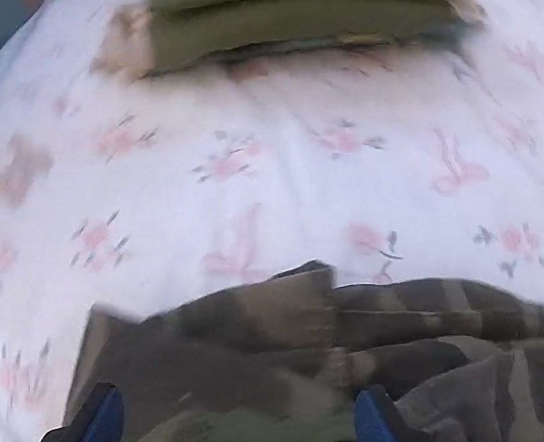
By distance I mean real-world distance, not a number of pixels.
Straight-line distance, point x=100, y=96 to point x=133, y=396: 28.6 cm.
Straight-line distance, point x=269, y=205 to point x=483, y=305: 15.2 cm.
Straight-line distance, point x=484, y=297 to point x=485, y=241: 5.0 cm.
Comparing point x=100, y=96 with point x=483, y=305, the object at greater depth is point x=100, y=96.
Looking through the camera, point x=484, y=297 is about 21.8 cm away.
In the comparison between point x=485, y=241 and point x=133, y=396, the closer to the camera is point x=133, y=396.
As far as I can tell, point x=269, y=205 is 28.0 cm from the camera.
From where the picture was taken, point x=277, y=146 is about 30.7 cm away.
